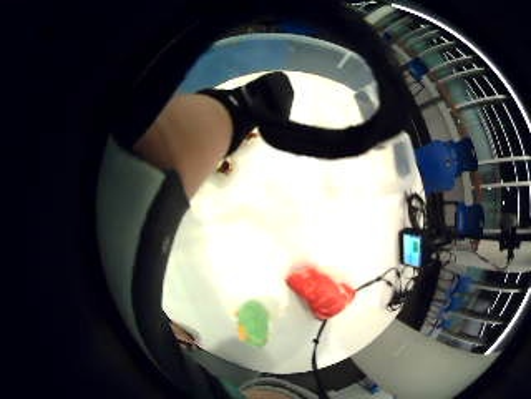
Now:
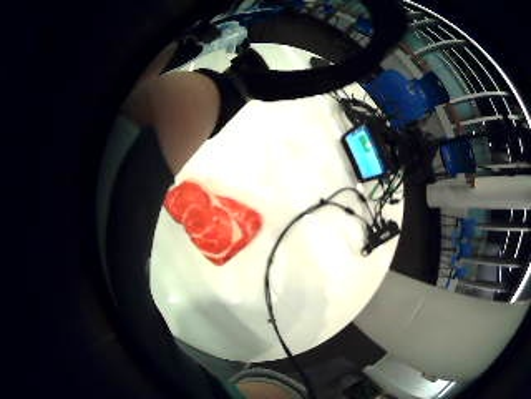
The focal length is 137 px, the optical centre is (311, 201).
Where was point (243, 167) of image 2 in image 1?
[346, 258]
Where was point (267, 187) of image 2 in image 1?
[356, 272]
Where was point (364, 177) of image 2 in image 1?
[405, 262]
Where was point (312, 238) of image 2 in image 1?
[366, 299]
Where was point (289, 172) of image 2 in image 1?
[370, 261]
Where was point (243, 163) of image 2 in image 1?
[347, 256]
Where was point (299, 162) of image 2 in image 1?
[376, 254]
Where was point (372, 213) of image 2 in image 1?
[401, 285]
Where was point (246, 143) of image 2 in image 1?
[351, 239]
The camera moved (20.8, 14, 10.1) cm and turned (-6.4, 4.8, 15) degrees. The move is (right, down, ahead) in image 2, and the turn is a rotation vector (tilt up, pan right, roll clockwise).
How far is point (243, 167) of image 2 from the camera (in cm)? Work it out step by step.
In image 1: (346, 258)
Lens distortion: too large to triangulate
Depth ~ 21.8 cm
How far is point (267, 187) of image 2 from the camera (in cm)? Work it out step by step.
In image 1: (356, 272)
Lens distortion: too large to triangulate
Depth ~ 23.6 cm
